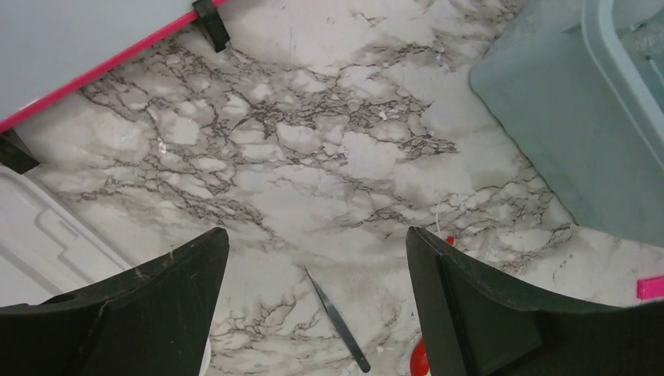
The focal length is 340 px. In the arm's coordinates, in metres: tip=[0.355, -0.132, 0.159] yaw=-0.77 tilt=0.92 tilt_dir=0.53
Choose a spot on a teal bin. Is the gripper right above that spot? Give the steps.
Teal bin: at (565, 78)
Spot straight below the gripper: (266, 215)
Gap right in the picture: about 0.202 m
Gap up in the picture: about 0.103 m
Picture right, in the arm's axes = (cos(yaw), sin(yaw)) = (cos(-0.77), sin(-0.77)) = (0.718, -0.696)
Picture up, in the arm's axes = (-sin(yaw), cos(yaw)) = (0.696, 0.718)
Move = gap right * picture right + gap up * picture up = 0.202 * (0.718, -0.696) + 0.103 * (0.696, 0.718) = (0.217, -0.067) m
Goal = tip + move = (0.355, -0.132) + (0.217, -0.067) = (0.572, -0.199) m
Distance to move = sqrt(0.217^2 + (-0.067)^2) = 0.227 m
Lined up (within 0.02 m)? 0.227 >= 0.02, so no
